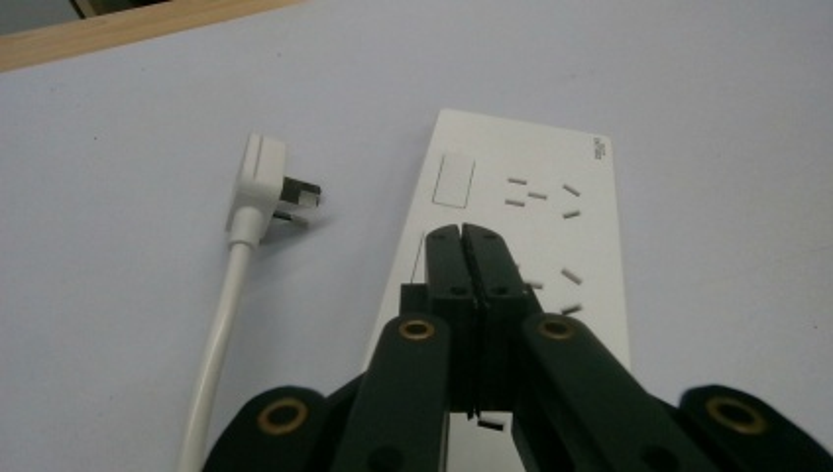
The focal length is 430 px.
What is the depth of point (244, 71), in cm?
26.4
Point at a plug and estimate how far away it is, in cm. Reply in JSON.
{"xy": [264, 187], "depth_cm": 16.6}
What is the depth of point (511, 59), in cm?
28.5
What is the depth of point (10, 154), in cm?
21.5
